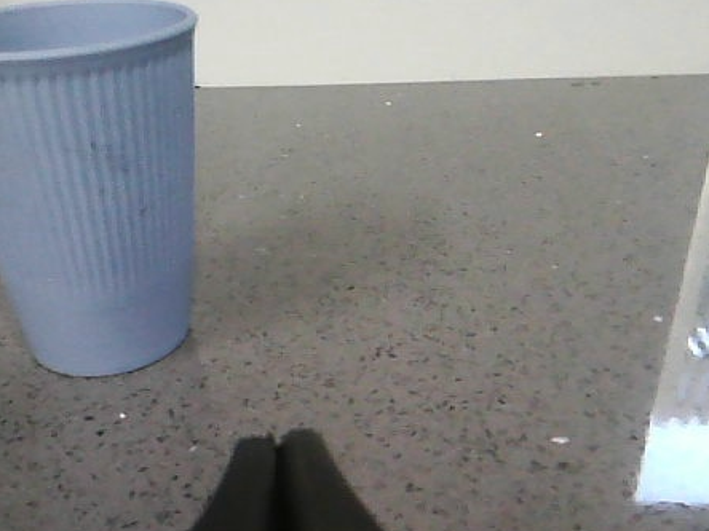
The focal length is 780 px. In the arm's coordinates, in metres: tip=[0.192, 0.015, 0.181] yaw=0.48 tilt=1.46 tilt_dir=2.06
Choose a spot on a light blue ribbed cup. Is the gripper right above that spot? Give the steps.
Light blue ribbed cup: pixel (72, 185)
Spot straight below the gripper: below the picture
Gap right in the picture ≈ -0.056 m
Gap up in the picture ≈ 0.114 m
Picture right, in the arm's axes = (cos(yaw), sin(yaw)) = (cos(0.48), sin(0.48)) = (0.887, 0.462)
Picture up, in the arm's axes = (-sin(yaw), cos(yaw)) = (-0.462, 0.887)
Move = gap right × picture right + gap up × picture up = -0.056 × (0.887, 0.462) + 0.114 × (-0.462, 0.887) = (-0.102, 0.075) m
Goal = tip + move = (0.192, 0.015) + (-0.102, 0.075) = (0.090, 0.090) m
Distance to move = √((-0.102)² + 0.075²) = 0.127 m
Lined up (within 0.02 m)? 0.127 ≥ 0.02, so no
